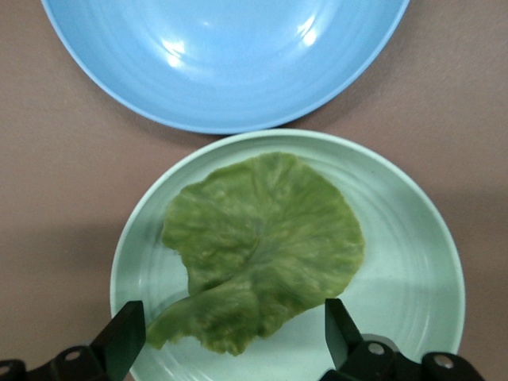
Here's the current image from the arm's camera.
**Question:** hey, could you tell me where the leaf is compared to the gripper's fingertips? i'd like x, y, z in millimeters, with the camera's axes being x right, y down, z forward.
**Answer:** (17, -32, 19)

